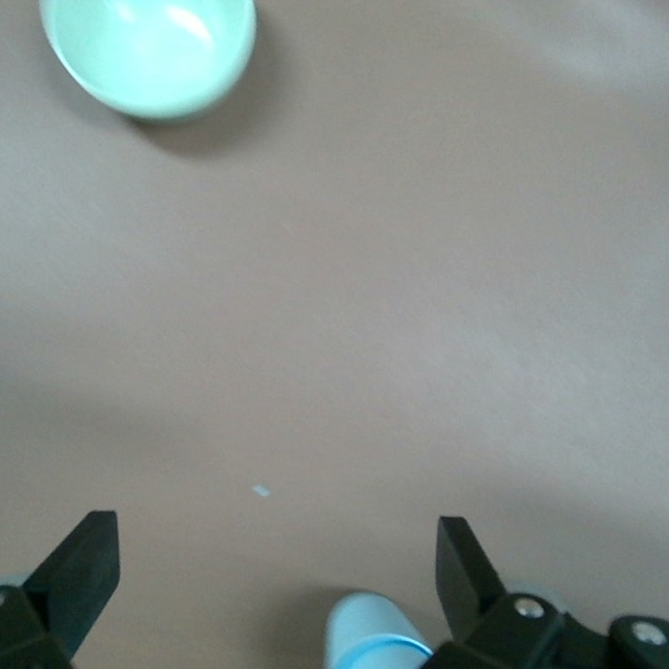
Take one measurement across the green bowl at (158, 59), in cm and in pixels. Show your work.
Actual size ≈ 12.3 cm
Opposite edges: (60, 59), (248, 59)
Size in pixels = 248 - 60 = 188 px
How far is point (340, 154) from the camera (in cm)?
41.5
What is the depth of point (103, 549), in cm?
14.1
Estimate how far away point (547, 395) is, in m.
0.424
